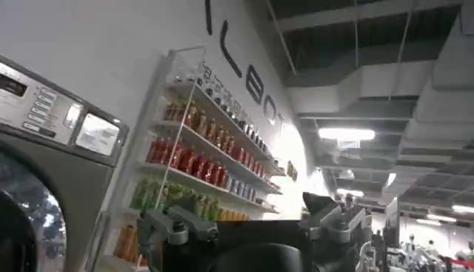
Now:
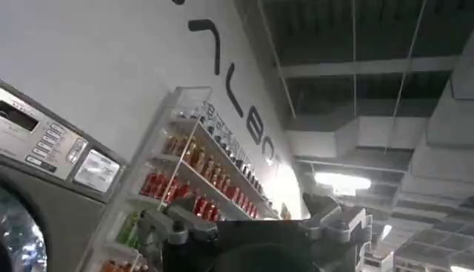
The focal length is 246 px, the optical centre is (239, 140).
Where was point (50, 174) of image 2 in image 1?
[50, 139]
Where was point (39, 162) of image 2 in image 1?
[37, 128]
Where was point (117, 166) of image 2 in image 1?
[117, 129]
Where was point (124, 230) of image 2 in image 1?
[137, 197]
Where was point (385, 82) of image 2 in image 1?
[388, 26]
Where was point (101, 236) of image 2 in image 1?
[116, 204]
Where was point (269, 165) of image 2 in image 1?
[272, 124]
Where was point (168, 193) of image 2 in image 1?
[174, 157]
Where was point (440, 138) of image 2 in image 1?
[446, 81]
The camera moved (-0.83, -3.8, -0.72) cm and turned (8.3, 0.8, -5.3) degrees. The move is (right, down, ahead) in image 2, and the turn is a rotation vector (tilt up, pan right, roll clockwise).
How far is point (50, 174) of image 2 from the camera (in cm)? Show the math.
Match in image 1: (50, 139)
Lens distortion: small
Corrected for the turn = (50, 139) rotated by (-8.3, -0.8, 5.3) degrees = (43, 157)
Parallax in y = 157 - 174 = -17 px
Pixels from centre = 157 - 140 = 17 px
Depth = (focal length * move down - pixels from centre * move ahead) / parallax = (246 * (-3.8) - 17 * (-0.72)) / (-17) = (-934.8 - (-12.24)) / (-17) = -922.56 / (-17) = 54.3 cm
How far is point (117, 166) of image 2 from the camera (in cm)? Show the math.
Match in image 1: (117, 129)
Lens distortion: small
Corrected for the turn = (117, 129) rotated by (-8.3, -0.8, 5.3) degrees = (113, 153)
Parallax in y = 153 - 166 = -13 px
Pixels from centre = 153 - 140 = 13 px
Depth = (focal length * move down - pixels from centre * move ahead) / parallax = (246 * (-3.8) - 13 * (-0.72)) / (-13) = (-934.8 - (-9.36)) / (-13) = -925.44 / (-13) = 71.2 cm
